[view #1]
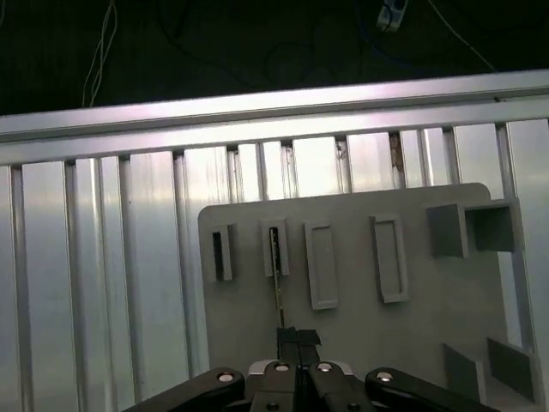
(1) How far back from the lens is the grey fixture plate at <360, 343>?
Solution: 9.1in
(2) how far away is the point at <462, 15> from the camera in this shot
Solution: 43.7in
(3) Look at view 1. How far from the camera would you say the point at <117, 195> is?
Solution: 9.7in
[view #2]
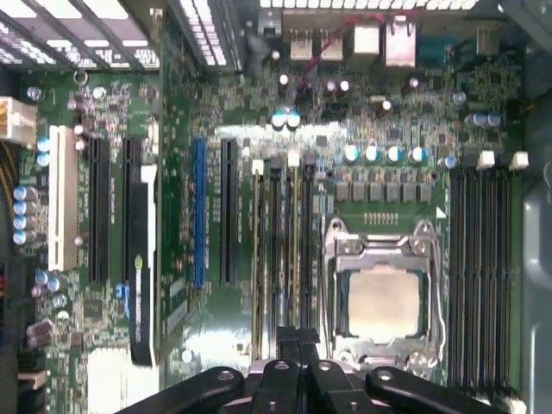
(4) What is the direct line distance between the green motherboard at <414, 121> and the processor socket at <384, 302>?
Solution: 4.5in
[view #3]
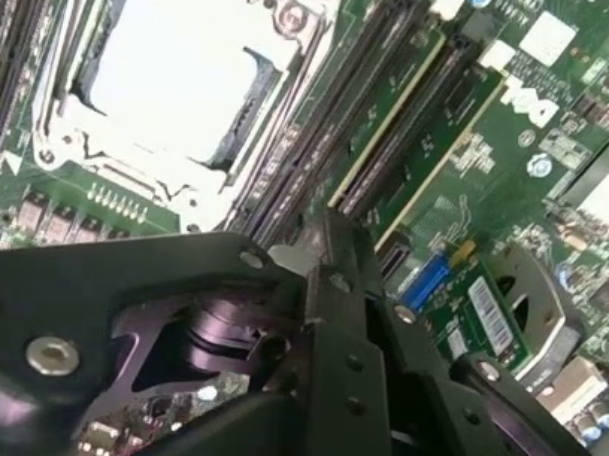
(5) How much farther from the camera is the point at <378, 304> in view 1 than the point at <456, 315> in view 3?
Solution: 1.4in
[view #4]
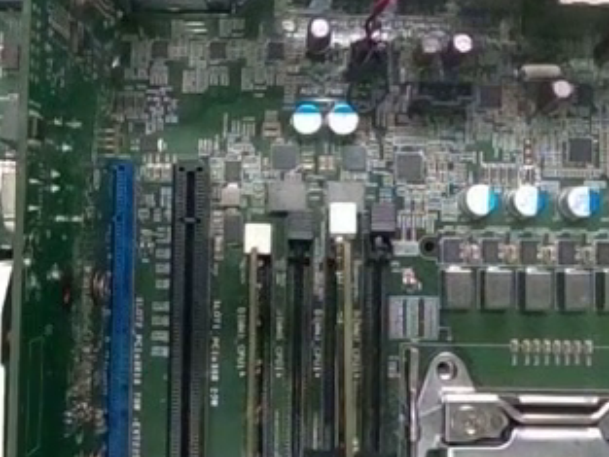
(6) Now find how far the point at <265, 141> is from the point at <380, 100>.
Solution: 1.3in
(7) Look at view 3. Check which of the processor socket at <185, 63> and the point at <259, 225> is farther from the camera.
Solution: the point at <259, 225>
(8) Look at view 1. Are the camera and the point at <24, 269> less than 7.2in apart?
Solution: no
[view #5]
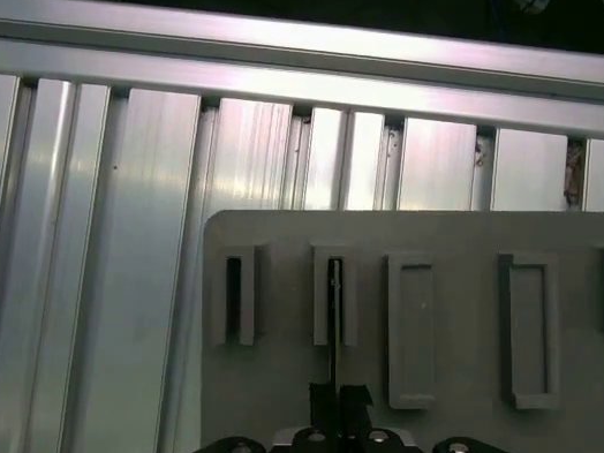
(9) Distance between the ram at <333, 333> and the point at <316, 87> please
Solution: 4.1in
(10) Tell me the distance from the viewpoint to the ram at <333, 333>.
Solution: 6.7in
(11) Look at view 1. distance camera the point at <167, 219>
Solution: 9.7in
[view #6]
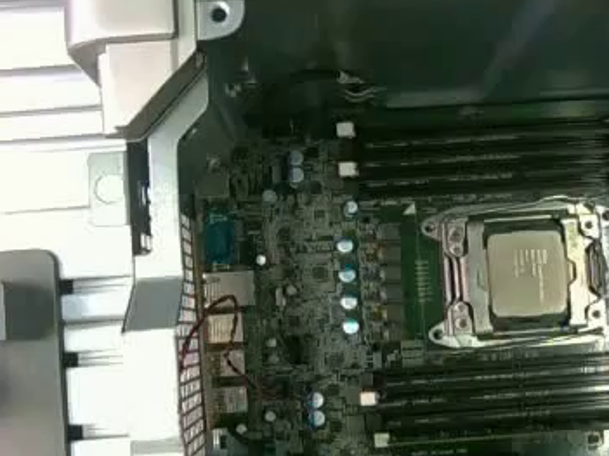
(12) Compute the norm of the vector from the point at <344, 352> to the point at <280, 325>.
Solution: 1.4in
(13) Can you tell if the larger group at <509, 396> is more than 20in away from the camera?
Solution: no
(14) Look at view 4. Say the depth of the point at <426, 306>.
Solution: 8.1in
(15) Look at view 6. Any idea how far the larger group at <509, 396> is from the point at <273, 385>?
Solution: 4.8in
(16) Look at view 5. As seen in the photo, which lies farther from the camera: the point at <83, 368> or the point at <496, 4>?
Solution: the point at <496, 4>
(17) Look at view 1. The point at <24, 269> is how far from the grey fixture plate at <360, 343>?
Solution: 9.7in
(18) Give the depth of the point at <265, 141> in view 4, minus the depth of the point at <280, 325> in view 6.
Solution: -5.8in
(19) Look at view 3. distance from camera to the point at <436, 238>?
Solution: 8.7in
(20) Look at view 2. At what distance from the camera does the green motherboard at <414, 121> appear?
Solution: 8.5in
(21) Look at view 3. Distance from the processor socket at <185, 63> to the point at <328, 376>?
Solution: 5.0in
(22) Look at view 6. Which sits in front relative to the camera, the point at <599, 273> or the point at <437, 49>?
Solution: the point at <437, 49>
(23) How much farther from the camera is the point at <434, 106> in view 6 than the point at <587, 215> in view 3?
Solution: 6.2in
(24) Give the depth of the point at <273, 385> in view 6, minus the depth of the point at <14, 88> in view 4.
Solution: 5.5in
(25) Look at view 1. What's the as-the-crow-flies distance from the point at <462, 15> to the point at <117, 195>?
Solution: 51.3in
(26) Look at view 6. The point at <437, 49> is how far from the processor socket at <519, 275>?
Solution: 4.9in
